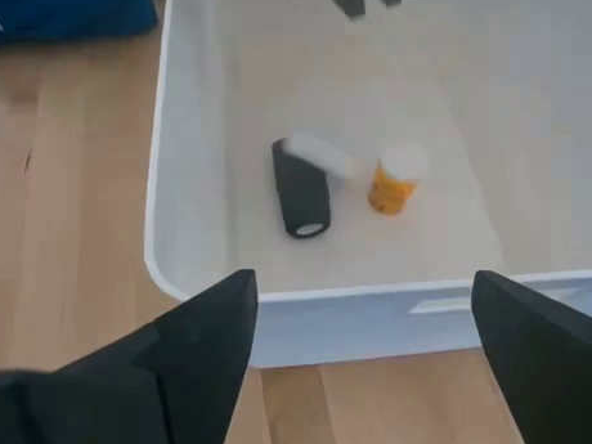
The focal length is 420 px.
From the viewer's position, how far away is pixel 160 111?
175mm

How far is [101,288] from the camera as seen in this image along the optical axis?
0.36m

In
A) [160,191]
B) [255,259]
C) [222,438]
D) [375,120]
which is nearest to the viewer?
[222,438]

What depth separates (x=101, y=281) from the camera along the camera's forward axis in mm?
366

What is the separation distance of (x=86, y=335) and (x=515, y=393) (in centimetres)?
34.0

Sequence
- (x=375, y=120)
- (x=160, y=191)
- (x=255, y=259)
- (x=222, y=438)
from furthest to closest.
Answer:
1. (x=375, y=120)
2. (x=255, y=259)
3. (x=160, y=191)
4. (x=222, y=438)

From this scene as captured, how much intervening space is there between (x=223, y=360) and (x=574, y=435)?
0.07 metres

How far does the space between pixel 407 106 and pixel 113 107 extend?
0.33m

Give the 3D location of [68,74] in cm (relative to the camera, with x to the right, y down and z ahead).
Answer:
(-25.5, -16.7, 48.3)

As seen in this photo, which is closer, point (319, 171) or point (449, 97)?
point (319, 171)

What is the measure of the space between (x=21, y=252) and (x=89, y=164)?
10.4 centimetres

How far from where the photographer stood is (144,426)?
5.6 centimetres

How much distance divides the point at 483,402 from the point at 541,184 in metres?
0.20

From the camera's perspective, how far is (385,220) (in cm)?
40.9

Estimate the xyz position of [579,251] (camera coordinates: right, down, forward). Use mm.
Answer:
(222, 23, 307)

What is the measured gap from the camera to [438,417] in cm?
32.6

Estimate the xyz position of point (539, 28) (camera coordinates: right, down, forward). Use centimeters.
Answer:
(21.7, -17.2, 35.3)

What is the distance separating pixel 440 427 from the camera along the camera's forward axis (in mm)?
322

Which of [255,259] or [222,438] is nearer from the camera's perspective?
[222,438]

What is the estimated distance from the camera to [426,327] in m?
0.22

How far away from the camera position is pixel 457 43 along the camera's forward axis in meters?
0.45

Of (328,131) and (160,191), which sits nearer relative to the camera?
(160,191)

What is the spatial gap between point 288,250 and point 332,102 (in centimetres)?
18.9
